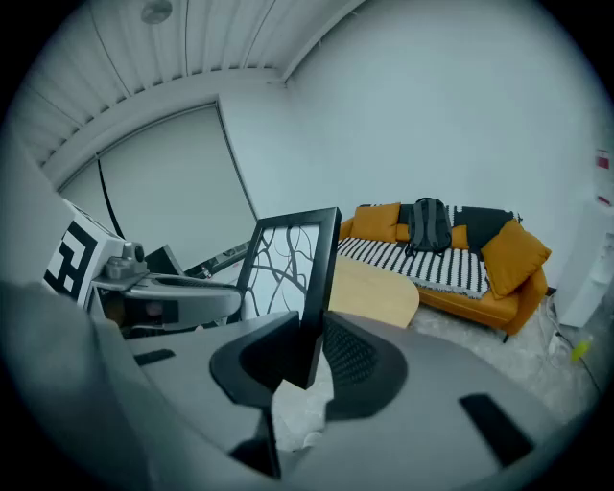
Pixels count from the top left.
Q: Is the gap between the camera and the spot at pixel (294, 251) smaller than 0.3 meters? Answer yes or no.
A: Yes
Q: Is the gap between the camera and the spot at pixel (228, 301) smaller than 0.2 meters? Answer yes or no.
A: Yes
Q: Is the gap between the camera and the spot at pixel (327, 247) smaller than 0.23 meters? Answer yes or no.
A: Yes
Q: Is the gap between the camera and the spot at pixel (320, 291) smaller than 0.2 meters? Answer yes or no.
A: Yes
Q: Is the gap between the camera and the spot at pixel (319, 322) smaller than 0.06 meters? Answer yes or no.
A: No
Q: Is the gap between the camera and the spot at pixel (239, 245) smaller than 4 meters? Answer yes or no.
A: Yes
